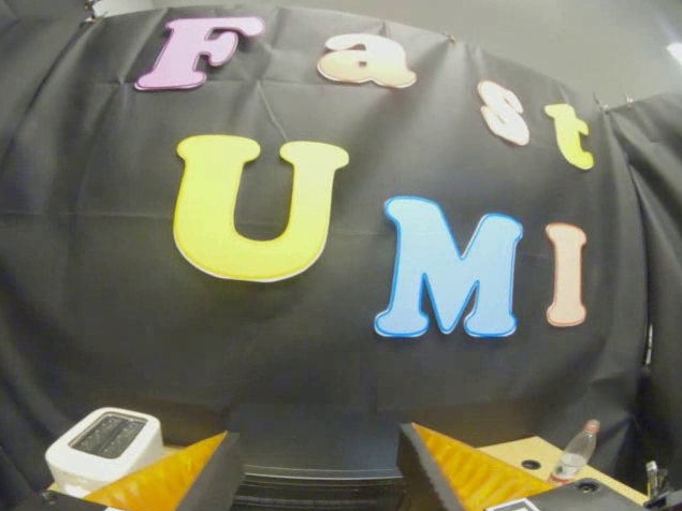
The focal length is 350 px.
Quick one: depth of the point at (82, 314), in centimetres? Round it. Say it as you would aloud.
Fifty-nine centimetres
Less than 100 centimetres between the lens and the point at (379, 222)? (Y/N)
Y
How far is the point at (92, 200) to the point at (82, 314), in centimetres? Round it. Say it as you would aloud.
Twenty-nine centimetres
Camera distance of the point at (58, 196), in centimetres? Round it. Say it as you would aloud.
Fifty-eight centimetres
